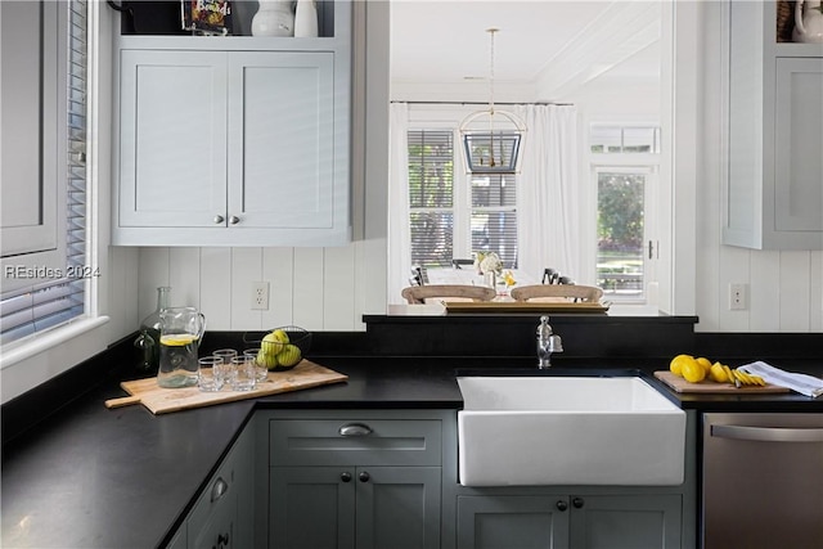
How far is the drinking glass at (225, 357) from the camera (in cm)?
224.0
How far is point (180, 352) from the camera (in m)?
2.242
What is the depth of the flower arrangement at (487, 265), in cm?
536.7
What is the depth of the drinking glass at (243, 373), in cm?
223.4
